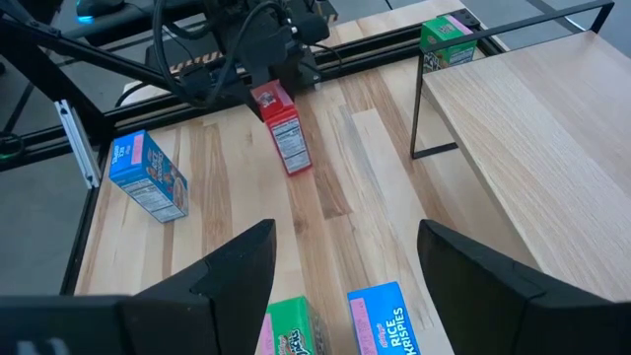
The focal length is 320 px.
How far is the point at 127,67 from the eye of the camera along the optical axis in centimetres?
51.6

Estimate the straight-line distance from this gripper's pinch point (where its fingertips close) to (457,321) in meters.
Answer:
0.042

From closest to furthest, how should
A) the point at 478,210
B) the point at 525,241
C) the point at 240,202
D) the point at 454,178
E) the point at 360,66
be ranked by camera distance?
the point at 525,241, the point at 478,210, the point at 454,178, the point at 240,202, the point at 360,66

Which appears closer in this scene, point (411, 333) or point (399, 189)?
point (411, 333)

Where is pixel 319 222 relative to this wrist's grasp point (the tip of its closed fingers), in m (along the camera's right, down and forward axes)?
(-0.010, 0.040, 0.329)

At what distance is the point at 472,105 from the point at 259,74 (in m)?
0.257

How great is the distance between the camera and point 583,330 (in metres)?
0.047

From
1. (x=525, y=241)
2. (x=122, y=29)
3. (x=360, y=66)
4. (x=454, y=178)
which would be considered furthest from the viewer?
(x=122, y=29)

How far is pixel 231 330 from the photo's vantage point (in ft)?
0.216

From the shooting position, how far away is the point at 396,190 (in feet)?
1.467

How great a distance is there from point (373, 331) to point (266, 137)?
383 millimetres

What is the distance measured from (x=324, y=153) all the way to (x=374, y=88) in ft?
0.549

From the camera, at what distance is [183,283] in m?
0.062

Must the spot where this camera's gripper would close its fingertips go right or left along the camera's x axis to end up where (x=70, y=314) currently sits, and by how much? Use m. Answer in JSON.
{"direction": "left", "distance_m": 0.038}

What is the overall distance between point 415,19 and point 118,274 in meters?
0.716

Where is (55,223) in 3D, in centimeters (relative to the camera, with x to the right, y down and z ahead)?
(-44.3, 7.4, 53.0)

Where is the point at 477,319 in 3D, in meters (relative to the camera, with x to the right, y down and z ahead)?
(0.036, 0.032, 0.073)

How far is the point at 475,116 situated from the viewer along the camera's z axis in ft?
1.018

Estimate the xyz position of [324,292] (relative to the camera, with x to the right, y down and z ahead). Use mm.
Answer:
(7, 135, 381)

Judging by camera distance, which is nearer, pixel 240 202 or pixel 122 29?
pixel 240 202

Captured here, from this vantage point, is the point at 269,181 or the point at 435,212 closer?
the point at 435,212

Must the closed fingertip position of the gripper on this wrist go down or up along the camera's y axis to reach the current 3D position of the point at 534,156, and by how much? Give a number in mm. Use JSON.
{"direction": "up", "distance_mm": 39}

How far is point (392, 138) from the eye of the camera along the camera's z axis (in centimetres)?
50.3

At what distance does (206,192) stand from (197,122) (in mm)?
172

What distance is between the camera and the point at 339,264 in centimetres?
39.8

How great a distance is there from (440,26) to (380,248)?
32.2 cm

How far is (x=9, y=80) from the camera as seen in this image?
2.576m
